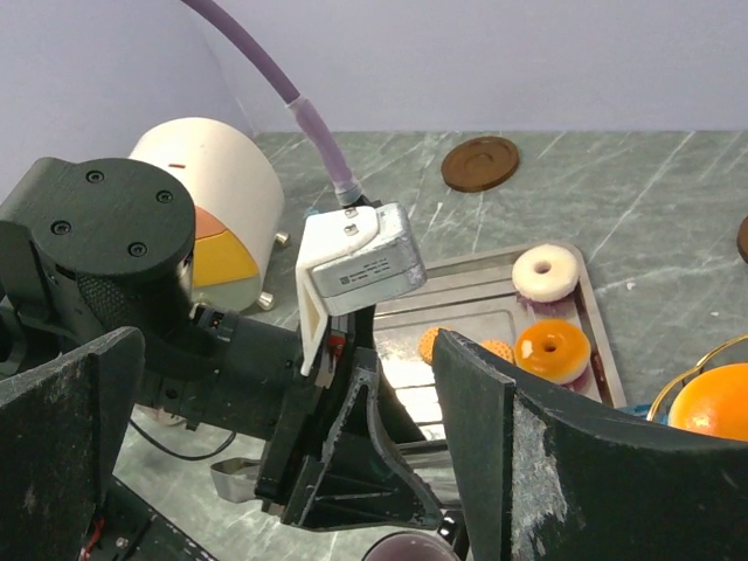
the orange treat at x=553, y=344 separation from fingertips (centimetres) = 44
